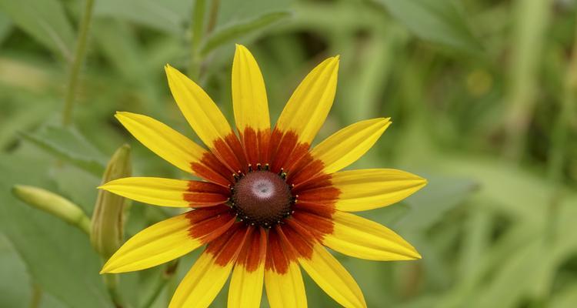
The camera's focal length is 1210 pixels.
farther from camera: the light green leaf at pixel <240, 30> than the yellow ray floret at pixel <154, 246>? Yes
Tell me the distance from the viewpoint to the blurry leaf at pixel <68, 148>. 0.382 m
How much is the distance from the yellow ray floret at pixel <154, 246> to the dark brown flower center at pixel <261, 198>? 0.035 m
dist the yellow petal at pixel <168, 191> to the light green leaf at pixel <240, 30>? 0.073 m
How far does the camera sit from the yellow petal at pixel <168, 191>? 0.325 m
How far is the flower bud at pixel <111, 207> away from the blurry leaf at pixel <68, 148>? 0.046 m
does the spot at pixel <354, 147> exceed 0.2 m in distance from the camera Yes
